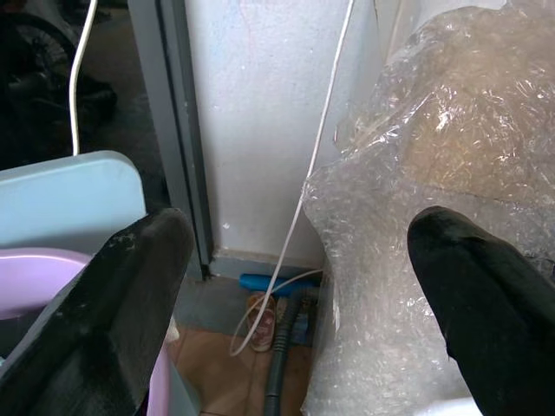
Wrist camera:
From the camera, how far is pixel [488, 66]? Round it. Say it as you would aloud.

fourteen centimetres

Depth estimate for pixel [269, 47], please. Round it. Say it as you would aloud.

sixty-six centimetres

Estimate depth: pixel [141, 205]. Round it. Say it as you would aloud.

forty-two centimetres

Is pixel [393, 148] nearer the camera than pixel [252, 384] is?

yep

Find out if pixel [396, 188] is farther than 8.8 centimetres from the camera

yep

Under 20 centimetres from the camera, pixel [473, 174]?

yep

How far is pixel [393, 148] to pixel [252, 384]? Round it. Say it as you would aloud.

eighty-three centimetres

